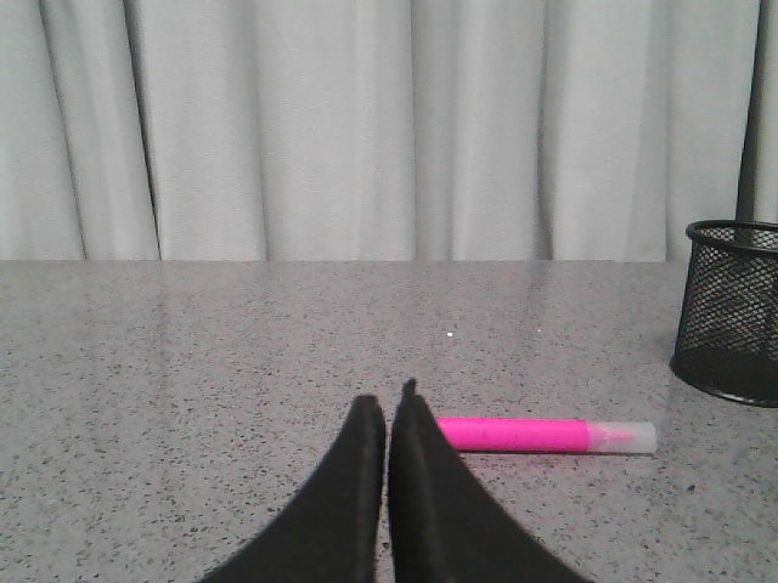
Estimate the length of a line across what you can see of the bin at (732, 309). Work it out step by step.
Real span: about 12.1 cm
Opposite edges: (723, 220), (723, 397)
Span in pixels = 397 - 220 = 177 px
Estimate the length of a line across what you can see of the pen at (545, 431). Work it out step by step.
Real span: about 1.7 cm
Opposite edges: (545, 453), (546, 419)
Span in pixels = sqrt((546 - 545)^2 + (453 - 419)^2) = 34 px
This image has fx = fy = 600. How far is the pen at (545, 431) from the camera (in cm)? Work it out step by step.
Distance from the camera = focal length * real span / span in pixels = 600 * 1.7 / 34 = 30.0 cm
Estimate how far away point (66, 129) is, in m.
0.57
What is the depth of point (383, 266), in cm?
61.5
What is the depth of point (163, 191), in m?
0.59
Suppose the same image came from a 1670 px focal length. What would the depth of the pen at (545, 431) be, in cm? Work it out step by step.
Distance from the camera = focal length * real span / span in pixels = 1670 * 1.7 / 34 = 83.5 cm
